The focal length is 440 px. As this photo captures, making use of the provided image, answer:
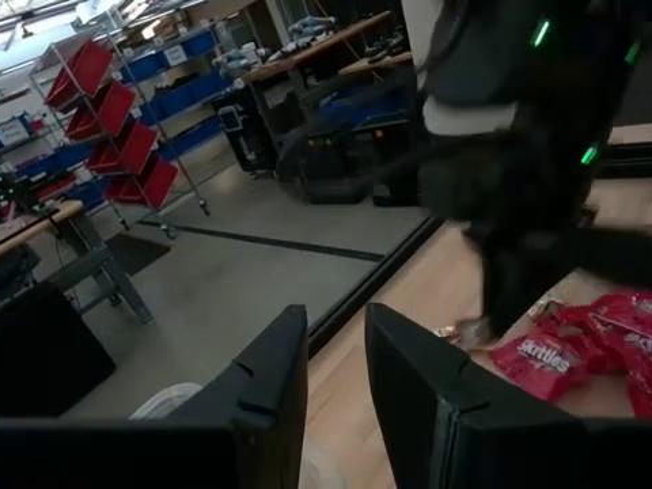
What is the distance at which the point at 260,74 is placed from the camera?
3.443m

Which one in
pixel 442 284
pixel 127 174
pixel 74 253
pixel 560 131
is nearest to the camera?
pixel 560 131

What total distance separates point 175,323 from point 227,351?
0.588m

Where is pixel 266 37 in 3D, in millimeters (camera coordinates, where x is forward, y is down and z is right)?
(4960, -2354, -679)

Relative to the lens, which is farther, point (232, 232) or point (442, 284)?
point (232, 232)

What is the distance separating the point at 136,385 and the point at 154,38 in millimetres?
4274

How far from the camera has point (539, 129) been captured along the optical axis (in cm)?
23.8

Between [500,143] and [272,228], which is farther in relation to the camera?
[272,228]

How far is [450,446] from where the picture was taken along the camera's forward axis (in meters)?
0.061

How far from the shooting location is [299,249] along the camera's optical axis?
110.50 inches

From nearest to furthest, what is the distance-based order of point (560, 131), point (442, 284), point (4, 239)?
point (560, 131) → point (442, 284) → point (4, 239)

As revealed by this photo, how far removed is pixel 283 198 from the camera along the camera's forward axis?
374.2 centimetres

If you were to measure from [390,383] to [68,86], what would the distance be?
403.6 cm

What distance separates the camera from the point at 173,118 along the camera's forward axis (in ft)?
15.591

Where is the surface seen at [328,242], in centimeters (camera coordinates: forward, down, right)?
(273.7, -1.2, 0.6)

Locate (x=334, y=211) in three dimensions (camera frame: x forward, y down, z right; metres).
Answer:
(3.123, -0.234, 0.054)

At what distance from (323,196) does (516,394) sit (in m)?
3.225

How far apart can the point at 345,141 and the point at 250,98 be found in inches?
54.31

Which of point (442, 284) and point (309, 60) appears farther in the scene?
point (309, 60)

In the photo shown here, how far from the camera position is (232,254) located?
3117mm

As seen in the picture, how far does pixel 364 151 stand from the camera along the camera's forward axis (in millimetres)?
2830

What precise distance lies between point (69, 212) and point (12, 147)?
10.045 ft

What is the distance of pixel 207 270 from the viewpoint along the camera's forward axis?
302.5 cm
